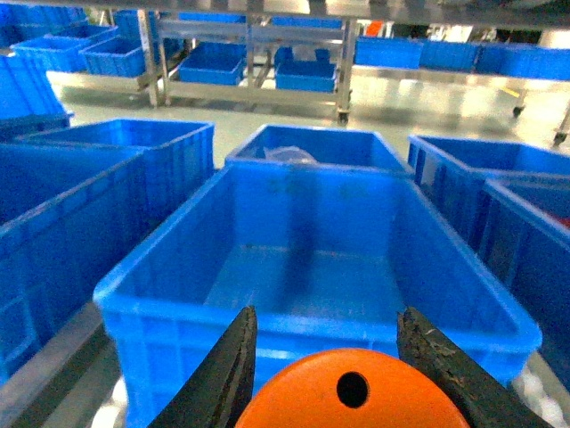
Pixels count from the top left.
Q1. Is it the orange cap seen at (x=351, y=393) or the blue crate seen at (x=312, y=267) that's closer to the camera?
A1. the orange cap

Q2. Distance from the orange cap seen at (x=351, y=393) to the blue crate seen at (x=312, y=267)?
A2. 58.2 cm

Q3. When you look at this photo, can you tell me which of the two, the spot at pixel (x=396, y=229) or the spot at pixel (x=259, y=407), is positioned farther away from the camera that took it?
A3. the spot at pixel (x=396, y=229)

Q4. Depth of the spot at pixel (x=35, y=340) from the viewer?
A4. 40.0 cm

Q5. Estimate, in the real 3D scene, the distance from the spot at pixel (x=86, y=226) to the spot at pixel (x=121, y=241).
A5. 11.0 cm

